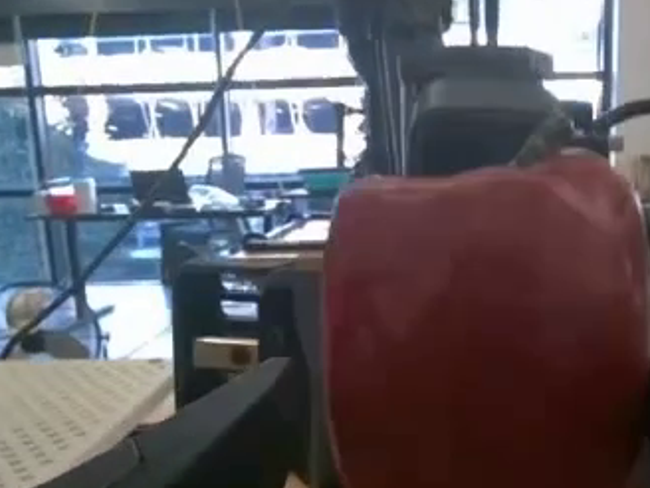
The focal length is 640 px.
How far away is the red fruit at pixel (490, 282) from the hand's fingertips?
approx 2.1 centimeters
